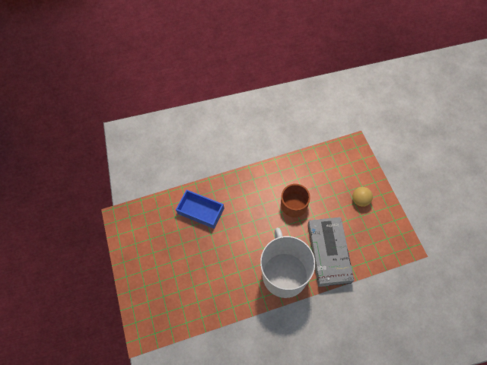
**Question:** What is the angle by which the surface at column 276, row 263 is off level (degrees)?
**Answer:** 0

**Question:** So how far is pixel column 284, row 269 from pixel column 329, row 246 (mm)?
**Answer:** 97

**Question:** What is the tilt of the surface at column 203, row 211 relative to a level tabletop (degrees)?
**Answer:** 0

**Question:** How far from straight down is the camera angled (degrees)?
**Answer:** 25

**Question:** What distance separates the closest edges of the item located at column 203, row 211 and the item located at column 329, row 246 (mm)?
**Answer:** 174

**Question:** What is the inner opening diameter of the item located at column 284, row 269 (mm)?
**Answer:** 90

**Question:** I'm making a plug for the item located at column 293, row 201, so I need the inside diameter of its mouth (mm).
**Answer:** 51

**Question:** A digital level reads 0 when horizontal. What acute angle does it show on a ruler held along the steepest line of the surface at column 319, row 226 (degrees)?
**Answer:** 0

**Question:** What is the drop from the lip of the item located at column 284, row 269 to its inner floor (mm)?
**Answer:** 95

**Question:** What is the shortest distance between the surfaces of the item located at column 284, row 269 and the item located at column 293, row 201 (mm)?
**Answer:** 53

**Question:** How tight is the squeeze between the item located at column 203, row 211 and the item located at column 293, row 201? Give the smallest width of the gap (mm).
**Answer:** 117

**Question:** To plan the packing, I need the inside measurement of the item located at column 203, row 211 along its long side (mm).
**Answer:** 79

